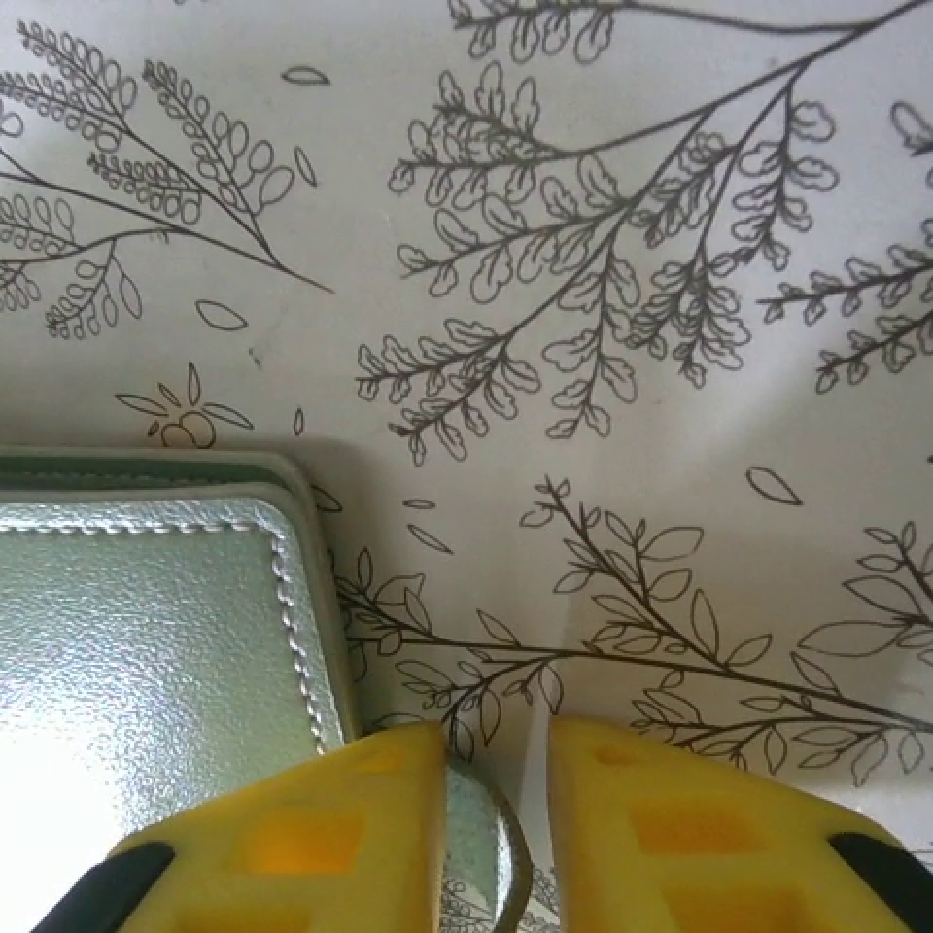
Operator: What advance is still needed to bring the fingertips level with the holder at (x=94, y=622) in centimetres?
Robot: 0.9 centimetres
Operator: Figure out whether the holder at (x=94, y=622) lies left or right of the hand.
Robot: left
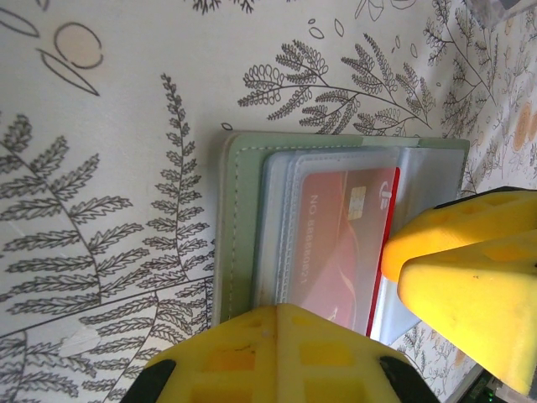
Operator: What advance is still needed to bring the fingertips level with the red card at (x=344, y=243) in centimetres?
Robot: 2.2 centimetres
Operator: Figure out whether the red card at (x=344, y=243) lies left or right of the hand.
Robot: right
